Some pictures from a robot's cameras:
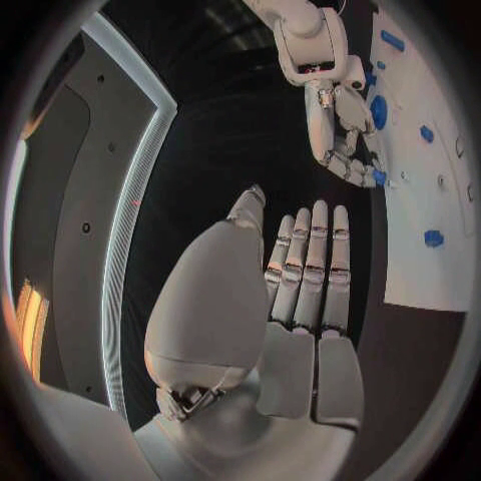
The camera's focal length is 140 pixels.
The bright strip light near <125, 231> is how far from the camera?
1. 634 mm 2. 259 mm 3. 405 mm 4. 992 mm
4
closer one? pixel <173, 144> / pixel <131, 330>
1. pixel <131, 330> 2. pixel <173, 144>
1
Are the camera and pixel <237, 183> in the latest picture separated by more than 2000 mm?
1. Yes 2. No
2
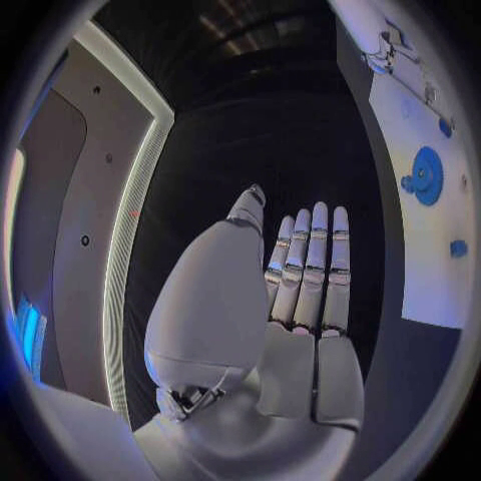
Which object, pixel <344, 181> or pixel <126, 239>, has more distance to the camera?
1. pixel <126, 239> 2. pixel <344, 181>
1
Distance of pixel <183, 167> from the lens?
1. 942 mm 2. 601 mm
1
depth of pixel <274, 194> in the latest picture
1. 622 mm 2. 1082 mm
1
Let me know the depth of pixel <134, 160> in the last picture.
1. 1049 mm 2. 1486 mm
1
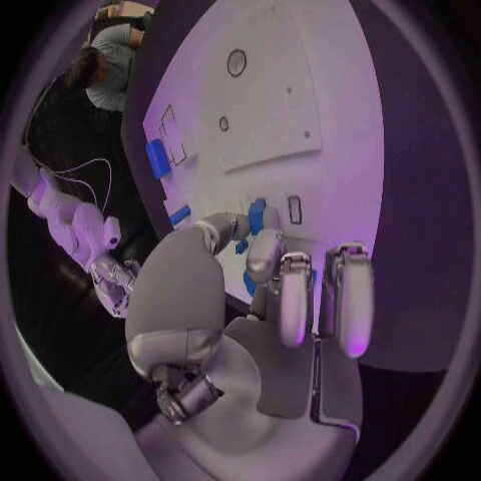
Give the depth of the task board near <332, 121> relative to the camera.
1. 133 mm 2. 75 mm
2
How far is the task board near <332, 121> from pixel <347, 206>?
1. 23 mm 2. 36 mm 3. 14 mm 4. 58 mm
4
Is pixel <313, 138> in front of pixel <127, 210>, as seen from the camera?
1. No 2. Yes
2
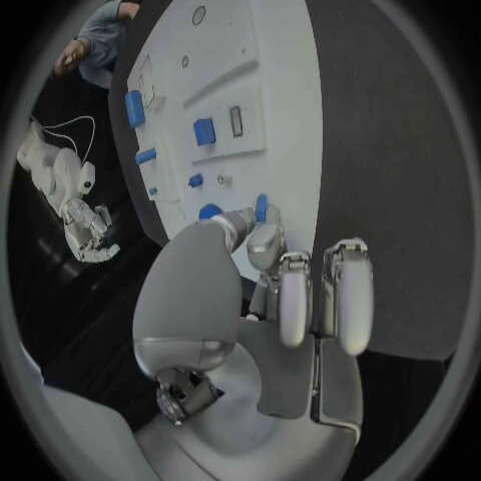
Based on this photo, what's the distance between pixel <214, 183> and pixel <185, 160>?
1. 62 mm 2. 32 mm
1
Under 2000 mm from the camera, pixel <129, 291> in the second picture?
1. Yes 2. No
1
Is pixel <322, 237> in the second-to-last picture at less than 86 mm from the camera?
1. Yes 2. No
2
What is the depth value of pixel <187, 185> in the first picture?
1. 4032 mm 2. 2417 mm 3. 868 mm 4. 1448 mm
3
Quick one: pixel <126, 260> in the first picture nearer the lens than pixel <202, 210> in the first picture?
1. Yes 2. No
2
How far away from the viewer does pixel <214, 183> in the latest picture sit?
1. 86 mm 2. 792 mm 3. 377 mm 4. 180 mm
4
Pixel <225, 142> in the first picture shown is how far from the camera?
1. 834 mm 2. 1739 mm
1
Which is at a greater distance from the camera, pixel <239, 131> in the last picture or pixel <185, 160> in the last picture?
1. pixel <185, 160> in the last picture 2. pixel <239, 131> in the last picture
1
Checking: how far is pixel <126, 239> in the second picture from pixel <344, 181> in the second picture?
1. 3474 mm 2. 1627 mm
2
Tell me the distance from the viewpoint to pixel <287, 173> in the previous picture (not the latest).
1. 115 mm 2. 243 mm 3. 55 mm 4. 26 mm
1
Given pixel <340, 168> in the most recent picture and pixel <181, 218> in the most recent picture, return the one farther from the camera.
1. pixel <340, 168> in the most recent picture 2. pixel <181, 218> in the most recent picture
2
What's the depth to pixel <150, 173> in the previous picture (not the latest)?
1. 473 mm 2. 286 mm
2
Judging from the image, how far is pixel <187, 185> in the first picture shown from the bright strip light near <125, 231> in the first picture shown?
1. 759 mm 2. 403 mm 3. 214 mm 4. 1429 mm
1
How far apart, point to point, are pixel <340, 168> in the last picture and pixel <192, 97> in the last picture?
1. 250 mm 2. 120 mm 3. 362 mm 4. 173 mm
4
